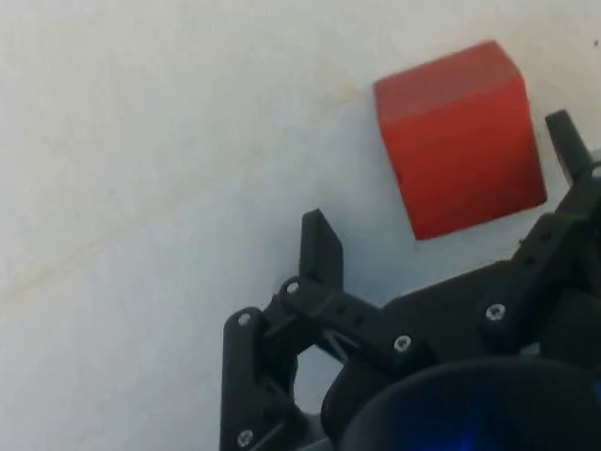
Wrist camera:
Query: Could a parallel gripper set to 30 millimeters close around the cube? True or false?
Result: False.
